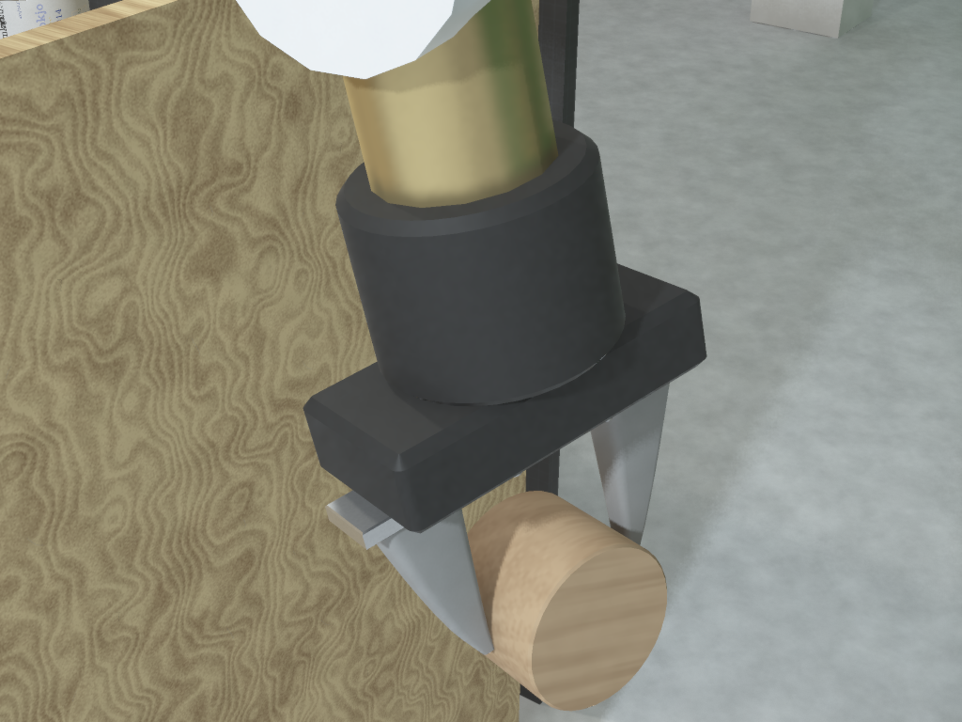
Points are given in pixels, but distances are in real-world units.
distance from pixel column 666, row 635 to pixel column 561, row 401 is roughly 1.306 m
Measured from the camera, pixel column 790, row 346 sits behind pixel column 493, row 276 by 1.867 m.
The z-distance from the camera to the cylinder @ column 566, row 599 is 0.407 m.
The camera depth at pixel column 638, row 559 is 0.422 m.
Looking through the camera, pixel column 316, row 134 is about 0.730 m away.
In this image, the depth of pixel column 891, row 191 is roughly 2.732 m.
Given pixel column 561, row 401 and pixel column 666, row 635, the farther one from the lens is pixel column 666, row 635.
